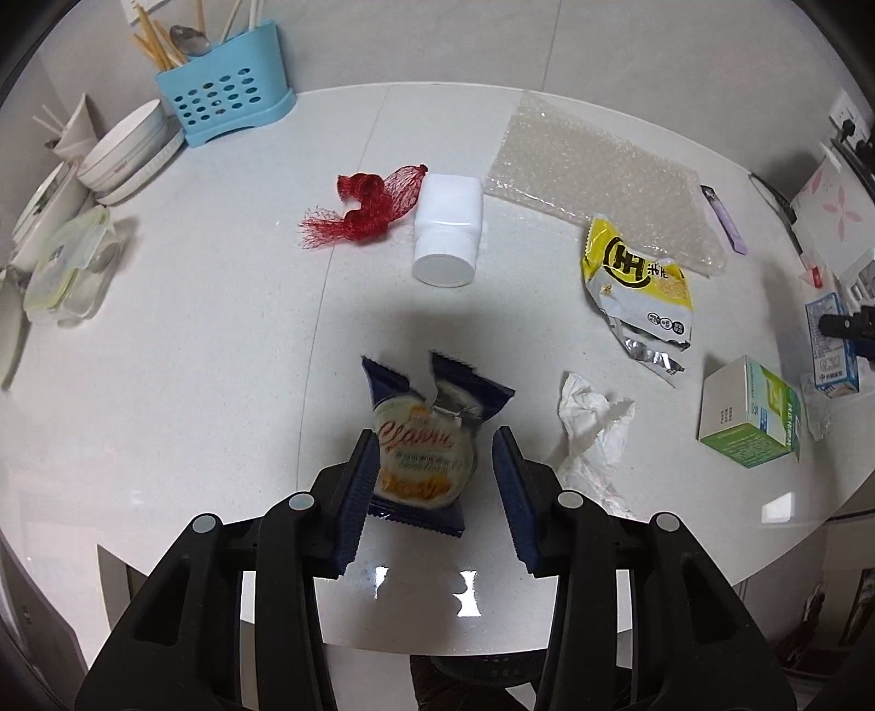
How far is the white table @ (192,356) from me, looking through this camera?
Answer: ~7.7 in
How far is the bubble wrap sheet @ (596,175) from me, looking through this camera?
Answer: ~10.1 in
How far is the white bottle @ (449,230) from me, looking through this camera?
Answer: ~7.2 in
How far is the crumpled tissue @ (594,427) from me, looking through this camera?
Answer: ~6.5 in
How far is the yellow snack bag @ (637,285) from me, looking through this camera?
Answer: ~8.1 in
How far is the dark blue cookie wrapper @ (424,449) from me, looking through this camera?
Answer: ~5.4 in
